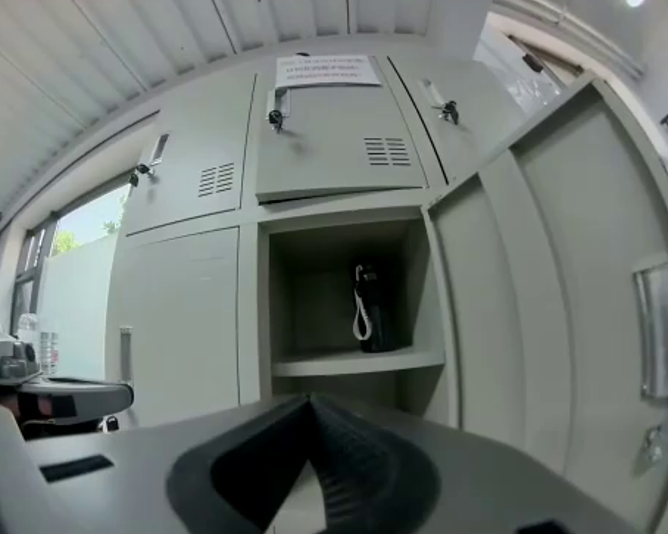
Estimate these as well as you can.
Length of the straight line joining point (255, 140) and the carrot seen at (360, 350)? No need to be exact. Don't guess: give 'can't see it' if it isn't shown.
can't see it
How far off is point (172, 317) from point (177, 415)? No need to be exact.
6 in
